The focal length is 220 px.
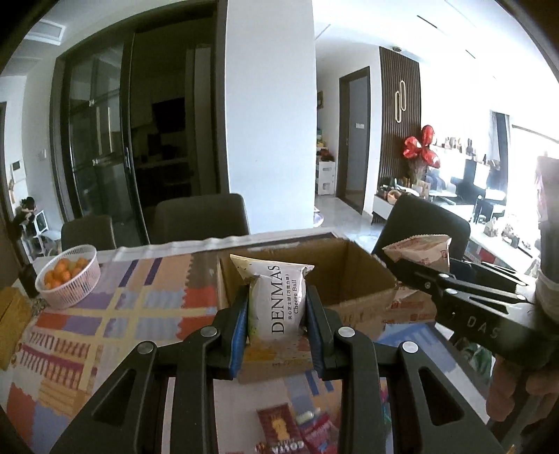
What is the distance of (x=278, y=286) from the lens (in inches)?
4.09

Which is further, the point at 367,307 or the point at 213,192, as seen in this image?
the point at 213,192

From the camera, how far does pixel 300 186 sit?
1478 millimetres

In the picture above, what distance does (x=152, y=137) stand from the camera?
143.2cm

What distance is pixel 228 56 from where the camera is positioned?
3.155 ft

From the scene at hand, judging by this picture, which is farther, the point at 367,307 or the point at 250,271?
the point at 367,307

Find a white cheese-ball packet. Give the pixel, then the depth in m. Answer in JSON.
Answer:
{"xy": [276, 300], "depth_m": 0.100}

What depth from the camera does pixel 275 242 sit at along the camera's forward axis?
2.219 ft

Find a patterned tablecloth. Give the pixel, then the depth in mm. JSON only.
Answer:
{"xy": [105, 314], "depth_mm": 360}

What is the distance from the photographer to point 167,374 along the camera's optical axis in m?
0.06

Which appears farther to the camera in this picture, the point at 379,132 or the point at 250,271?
the point at 379,132

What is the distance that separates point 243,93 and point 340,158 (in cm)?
264.0

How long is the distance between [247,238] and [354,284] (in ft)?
1.39

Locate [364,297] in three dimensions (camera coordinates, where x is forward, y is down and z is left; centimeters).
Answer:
(23.2, 7.1, -10.3)

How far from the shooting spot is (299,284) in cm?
10.6

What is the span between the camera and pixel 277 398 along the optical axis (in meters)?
0.25

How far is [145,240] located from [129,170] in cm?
58.1

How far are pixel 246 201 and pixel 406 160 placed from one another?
2.17m

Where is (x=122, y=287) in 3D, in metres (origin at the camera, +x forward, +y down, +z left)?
(0.456, 0.133, 0.412)
